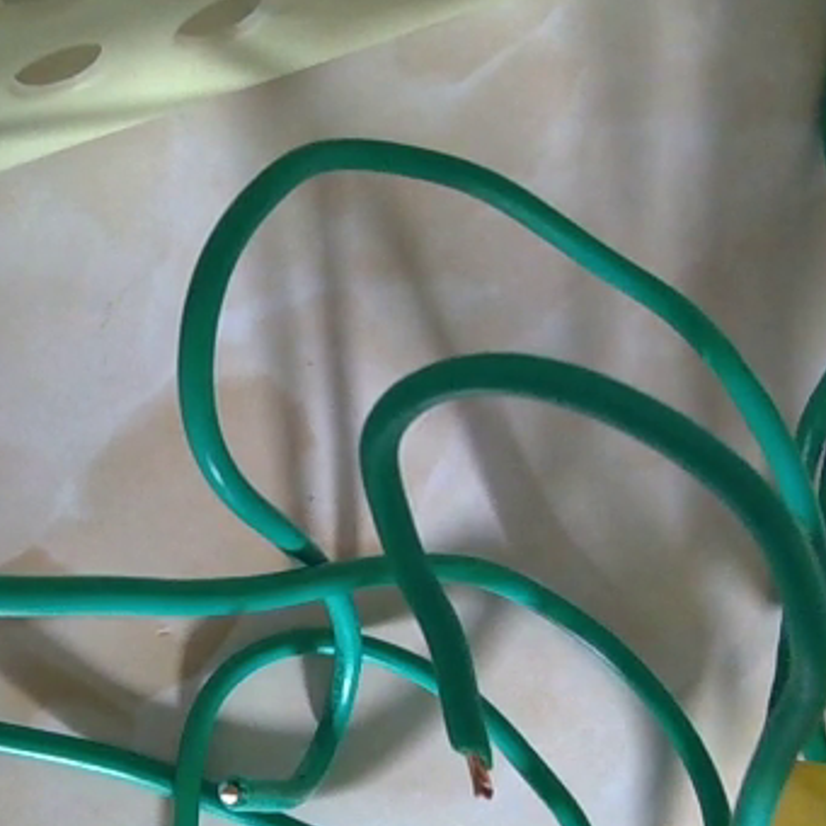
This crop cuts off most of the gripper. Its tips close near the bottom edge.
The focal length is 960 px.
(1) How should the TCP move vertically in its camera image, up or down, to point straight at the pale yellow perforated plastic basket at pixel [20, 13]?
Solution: Up
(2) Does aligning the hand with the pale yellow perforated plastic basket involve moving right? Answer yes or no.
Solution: No
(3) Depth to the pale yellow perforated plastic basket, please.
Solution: 6.5 cm
